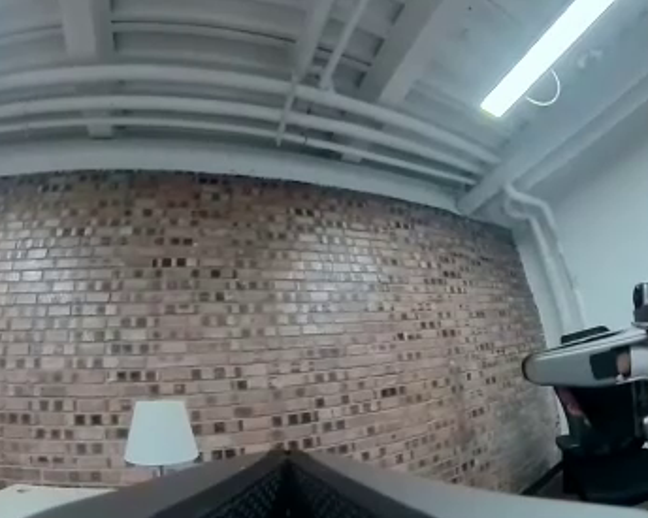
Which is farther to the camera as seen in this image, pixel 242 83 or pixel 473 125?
pixel 473 125

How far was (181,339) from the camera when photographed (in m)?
1.117

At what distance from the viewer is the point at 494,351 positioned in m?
1.939

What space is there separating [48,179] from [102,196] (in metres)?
0.389

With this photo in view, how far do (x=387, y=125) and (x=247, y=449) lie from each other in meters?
2.112

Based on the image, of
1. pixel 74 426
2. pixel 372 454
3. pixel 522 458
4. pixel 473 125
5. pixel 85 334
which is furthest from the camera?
pixel 473 125

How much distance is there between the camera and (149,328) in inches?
42.48

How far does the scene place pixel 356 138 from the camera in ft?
6.465

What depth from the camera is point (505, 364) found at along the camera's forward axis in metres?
1.938

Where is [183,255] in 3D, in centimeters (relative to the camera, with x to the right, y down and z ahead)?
(-68.7, -3.5, 130.5)

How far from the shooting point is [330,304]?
1.514 meters

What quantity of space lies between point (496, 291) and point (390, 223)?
3.708 feet

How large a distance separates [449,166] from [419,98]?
2.106ft

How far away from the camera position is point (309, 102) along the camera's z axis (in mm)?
1654

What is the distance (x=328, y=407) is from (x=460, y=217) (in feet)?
6.716

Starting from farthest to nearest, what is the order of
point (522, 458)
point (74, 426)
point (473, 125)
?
point (473, 125)
point (522, 458)
point (74, 426)

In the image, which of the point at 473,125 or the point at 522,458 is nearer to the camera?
the point at 522,458

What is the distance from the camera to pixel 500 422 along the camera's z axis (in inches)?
65.72

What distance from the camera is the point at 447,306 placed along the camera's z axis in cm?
190.3

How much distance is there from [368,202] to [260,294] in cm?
107.2

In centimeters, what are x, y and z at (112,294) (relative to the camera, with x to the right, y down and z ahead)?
(-95.5, 13.3, 107.2)

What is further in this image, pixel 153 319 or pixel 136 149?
pixel 136 149

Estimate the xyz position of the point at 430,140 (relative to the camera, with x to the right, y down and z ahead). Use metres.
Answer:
(0.817, -0.918, 2.139)
